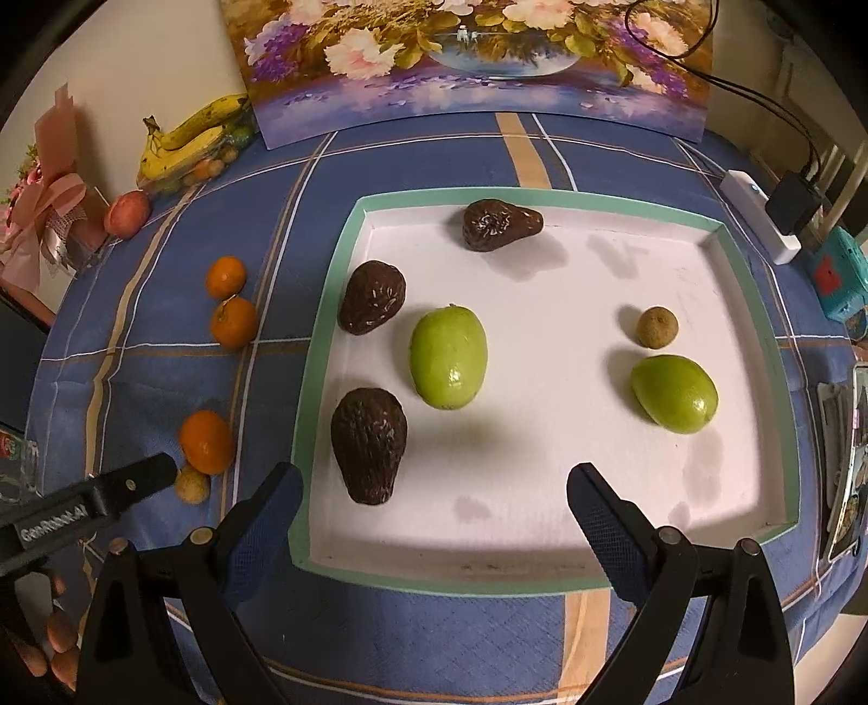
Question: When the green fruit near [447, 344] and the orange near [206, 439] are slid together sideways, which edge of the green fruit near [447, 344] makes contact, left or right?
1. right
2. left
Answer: 2. left

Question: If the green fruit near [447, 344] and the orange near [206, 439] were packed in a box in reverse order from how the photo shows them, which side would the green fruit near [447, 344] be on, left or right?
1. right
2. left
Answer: 2. left

